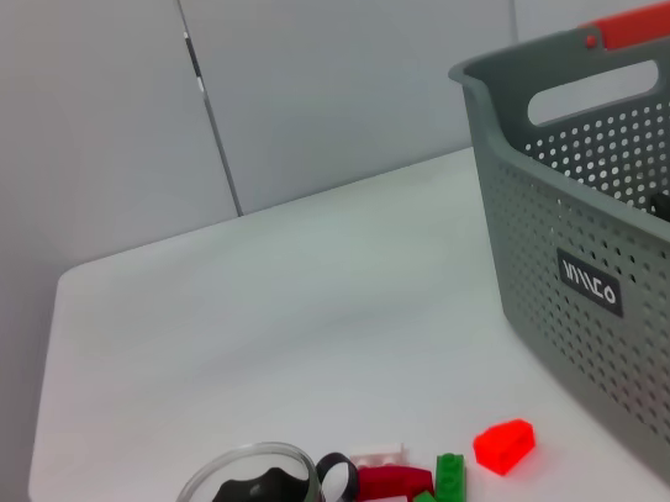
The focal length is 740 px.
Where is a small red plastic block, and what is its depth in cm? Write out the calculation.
Pixel: (505, 443)
Edges: (481, 464), (527, 422)
Span in the image = sqrt((527 - 481)**2 + (464 - 422)**2) = 62 px
Physical span ~ 3.7 cm
Distance from the camera = focal length * physical span / span in the image = 740 * 3.7 / 62 = 44.2 cm
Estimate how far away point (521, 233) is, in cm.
47.3
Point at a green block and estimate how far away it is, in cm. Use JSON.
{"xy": [450, 468], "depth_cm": 43.6}
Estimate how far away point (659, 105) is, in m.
0.585
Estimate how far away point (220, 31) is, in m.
0.842
